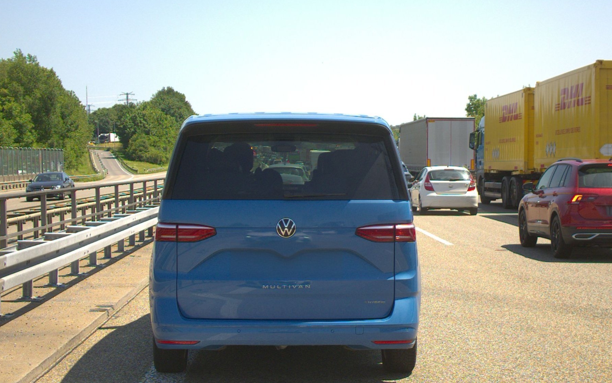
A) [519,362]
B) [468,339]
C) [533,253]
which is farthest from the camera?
[533,253]

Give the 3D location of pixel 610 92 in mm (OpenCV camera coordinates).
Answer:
(7419, -2393, 28400)

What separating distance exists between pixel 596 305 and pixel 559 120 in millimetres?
21402

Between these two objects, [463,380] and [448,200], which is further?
[448,200]

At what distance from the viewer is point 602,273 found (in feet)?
54.1

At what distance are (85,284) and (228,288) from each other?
21.3 ft

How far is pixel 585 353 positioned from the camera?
9486mm

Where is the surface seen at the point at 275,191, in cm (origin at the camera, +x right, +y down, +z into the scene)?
(-21, 0, 821)

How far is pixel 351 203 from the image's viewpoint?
7697 millimetres

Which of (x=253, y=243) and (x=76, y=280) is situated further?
(x=76, y=280)

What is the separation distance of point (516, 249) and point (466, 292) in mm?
7325

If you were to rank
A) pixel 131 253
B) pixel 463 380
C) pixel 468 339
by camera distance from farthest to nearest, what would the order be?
pixel 131 253 → pixel 468 339 → pixel 463 380

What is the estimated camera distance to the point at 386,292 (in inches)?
304

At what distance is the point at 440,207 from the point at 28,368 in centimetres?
2770

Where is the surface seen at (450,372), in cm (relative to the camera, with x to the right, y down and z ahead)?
(106, 132, 864)

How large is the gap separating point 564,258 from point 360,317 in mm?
11864

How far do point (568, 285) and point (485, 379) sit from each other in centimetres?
677

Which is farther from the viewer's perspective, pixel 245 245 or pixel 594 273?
pixel 594 273

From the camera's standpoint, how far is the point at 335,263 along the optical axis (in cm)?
767

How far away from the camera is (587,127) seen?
30.3 meters

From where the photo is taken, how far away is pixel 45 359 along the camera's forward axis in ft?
28.5

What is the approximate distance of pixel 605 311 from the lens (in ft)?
40.4

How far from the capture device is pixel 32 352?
355 inches
